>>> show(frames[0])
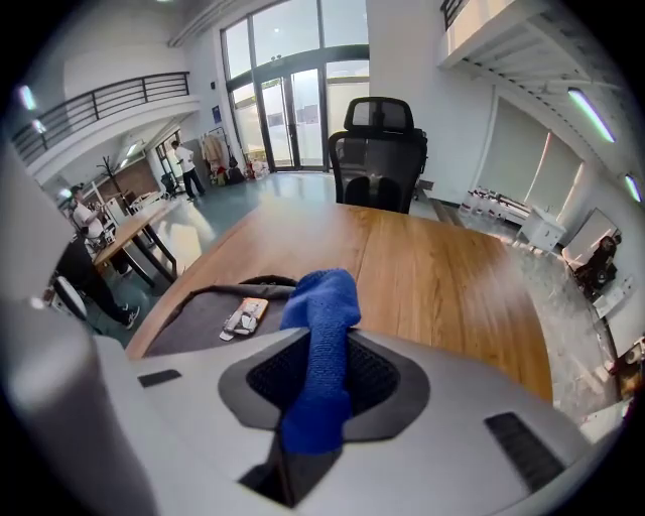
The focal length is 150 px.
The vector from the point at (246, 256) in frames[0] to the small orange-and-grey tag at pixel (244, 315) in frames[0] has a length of 249 mm.
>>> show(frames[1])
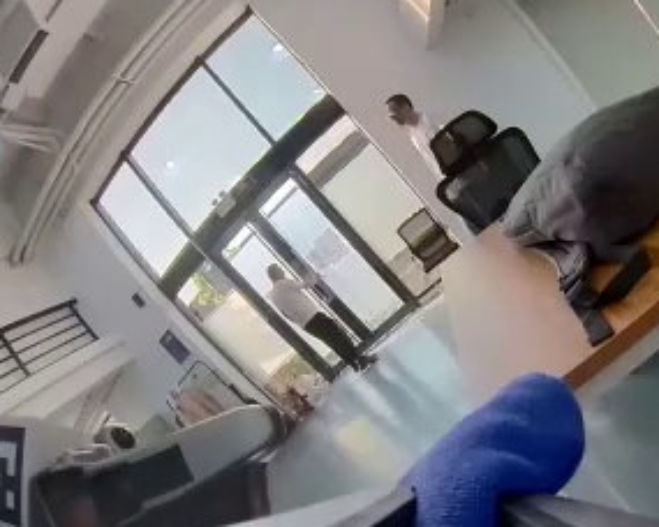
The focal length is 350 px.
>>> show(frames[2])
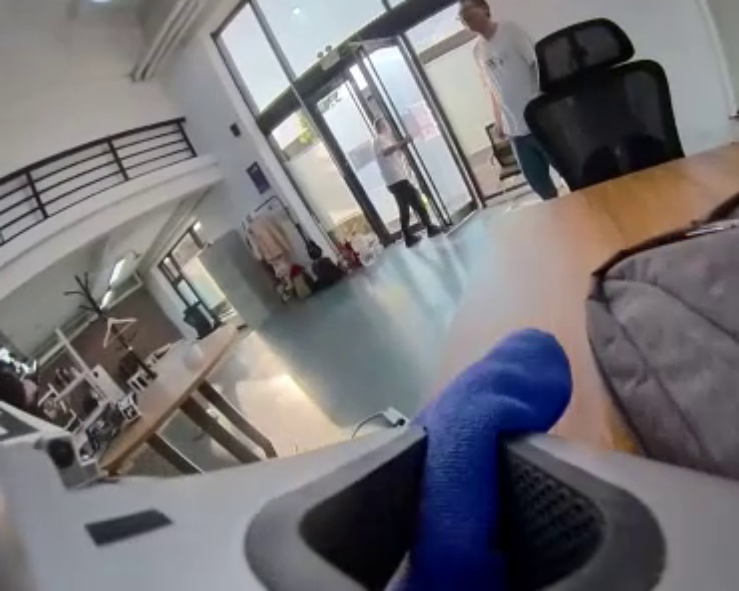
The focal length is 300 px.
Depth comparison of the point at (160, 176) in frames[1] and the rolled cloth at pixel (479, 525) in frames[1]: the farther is the point at (160, 176) in frames[1].
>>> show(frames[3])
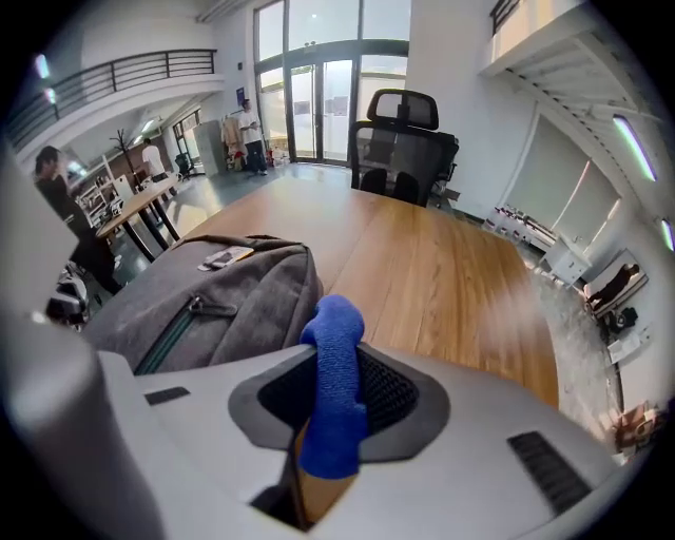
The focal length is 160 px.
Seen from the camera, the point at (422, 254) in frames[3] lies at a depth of 337 mm.
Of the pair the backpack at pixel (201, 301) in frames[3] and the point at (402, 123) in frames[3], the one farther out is the point at (402, 123) in frames[3].
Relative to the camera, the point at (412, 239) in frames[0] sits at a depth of 406 mm.
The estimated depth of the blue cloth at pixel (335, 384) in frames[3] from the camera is 81 mm.
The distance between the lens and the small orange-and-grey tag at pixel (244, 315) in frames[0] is 181 mm.
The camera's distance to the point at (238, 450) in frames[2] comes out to 1456 mm.
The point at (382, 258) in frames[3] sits 323 mm from the camera.
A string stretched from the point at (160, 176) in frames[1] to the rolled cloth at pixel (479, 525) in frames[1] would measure 5769 mm.
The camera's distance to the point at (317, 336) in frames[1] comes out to 4774 mm.
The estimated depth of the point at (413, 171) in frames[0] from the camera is 699 mm.
